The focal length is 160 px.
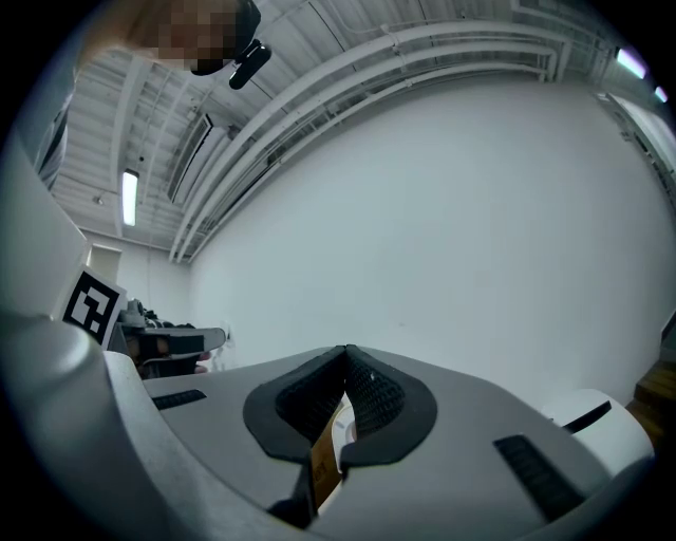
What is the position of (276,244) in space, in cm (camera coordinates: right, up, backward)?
(-51.2, 19.1, -117.5)

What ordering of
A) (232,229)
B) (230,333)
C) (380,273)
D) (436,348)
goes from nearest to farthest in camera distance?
(436,348) → (380,273) → (230,333) → (232,229)

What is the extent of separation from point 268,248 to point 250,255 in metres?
0.274

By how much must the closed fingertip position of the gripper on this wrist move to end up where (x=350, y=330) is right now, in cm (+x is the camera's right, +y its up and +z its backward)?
(4.5, -24.9, -65.5)

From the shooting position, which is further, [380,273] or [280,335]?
[280,335]

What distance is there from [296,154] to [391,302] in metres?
1.561

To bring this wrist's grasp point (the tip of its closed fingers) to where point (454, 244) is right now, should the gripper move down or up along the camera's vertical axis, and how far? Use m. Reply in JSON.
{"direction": "up", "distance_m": 0.158}

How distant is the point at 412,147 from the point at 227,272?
1990 millimetres

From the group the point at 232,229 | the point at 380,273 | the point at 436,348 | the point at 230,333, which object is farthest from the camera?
the point at 232,229

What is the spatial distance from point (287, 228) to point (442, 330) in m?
1.137

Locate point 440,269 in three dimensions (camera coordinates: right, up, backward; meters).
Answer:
(0.412, -0.003, -0.608)

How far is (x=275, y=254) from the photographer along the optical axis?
115.9 centimetres

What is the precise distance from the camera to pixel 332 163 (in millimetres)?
1045

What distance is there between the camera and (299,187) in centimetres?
117.0

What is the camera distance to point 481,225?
1.784 ft

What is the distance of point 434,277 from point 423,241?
0.168m

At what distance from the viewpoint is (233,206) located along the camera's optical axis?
1561 millimetres

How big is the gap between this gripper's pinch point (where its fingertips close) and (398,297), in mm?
628

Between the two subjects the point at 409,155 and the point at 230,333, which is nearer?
the point at 409,155

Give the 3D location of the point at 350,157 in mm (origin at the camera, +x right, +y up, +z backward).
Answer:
(53, 769, -972)

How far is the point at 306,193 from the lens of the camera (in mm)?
1111

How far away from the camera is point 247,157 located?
110.0 centimetres

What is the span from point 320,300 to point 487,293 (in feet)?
2.605

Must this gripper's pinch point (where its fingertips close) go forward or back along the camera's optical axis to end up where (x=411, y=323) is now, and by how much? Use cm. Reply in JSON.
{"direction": "forward", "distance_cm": 52.2}

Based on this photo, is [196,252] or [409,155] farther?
[196,252]

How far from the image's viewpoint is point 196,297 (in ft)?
6.660

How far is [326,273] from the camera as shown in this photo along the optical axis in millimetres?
889
